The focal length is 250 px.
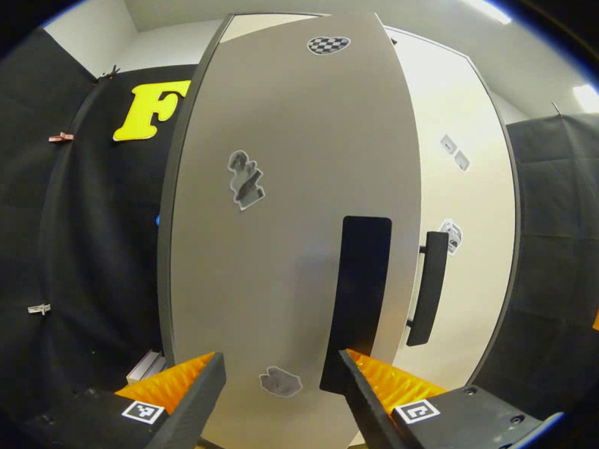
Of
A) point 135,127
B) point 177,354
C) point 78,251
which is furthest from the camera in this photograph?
point 135,127

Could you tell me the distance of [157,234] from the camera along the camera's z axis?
0.675m

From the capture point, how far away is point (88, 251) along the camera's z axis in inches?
23.18

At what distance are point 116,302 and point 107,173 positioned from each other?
20.15 inches

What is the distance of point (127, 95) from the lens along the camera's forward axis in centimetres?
64.6

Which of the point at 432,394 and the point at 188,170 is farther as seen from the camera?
the point at 188,170

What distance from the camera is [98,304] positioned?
23.16 inches

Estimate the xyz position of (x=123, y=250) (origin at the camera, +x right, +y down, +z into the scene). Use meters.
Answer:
(-0.574, 0.085, 0.639)

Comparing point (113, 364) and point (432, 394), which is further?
point (113, 364)

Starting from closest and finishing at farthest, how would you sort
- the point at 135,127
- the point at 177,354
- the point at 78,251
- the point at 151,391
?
1. the point at 151,391
2. the point at 177,354
3. the point at 78,251
4. the point at 135,127

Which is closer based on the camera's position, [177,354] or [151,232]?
[177,354]

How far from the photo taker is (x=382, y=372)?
0.330 ft

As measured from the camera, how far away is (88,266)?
22.97 inches

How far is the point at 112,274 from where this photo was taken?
0.619m

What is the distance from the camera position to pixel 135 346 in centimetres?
62.2

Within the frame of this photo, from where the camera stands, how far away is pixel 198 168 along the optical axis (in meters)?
0.237

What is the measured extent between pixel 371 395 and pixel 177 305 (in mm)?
231

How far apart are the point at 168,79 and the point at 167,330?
3.307ft

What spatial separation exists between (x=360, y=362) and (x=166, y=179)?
0.923 feet

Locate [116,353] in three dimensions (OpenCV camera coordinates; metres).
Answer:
(-0.684, 0.542, 0.592)

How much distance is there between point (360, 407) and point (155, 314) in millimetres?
809

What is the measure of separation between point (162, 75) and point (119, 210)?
0.657 meters

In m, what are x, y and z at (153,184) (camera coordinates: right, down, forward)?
(-0.471, -0.159, 0.678)
